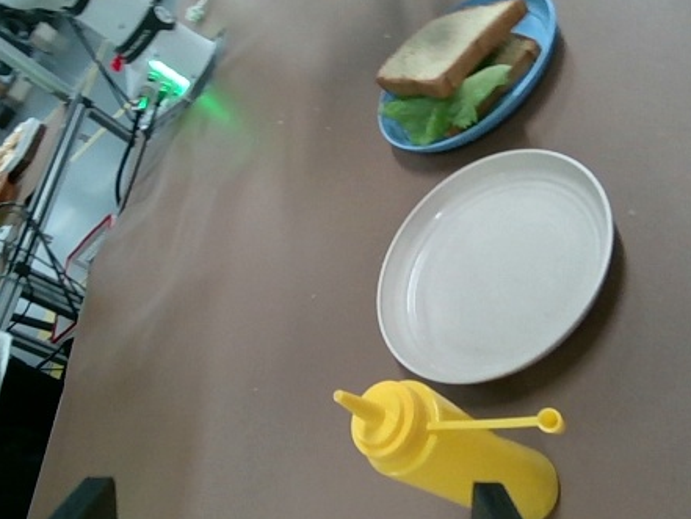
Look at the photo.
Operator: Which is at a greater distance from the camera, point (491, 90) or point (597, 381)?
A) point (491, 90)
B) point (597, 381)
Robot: A
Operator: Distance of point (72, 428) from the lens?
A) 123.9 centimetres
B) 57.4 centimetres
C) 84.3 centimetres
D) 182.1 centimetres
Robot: C
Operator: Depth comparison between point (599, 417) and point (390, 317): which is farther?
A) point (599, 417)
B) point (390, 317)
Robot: B
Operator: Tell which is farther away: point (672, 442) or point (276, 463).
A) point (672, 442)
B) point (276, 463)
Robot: B
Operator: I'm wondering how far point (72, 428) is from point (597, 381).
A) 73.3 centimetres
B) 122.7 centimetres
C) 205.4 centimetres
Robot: A
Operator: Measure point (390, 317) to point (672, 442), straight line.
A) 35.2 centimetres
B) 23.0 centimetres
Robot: B
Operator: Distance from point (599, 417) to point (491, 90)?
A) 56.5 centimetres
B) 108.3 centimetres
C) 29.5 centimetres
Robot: C
